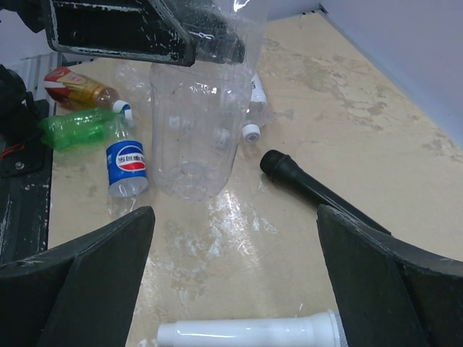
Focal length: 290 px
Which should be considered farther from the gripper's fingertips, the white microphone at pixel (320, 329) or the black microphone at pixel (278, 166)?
the black microphone

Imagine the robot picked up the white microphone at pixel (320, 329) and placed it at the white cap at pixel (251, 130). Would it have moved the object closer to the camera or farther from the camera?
farther

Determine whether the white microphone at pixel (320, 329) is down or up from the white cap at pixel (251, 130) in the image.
down

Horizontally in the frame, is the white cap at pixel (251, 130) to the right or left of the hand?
right

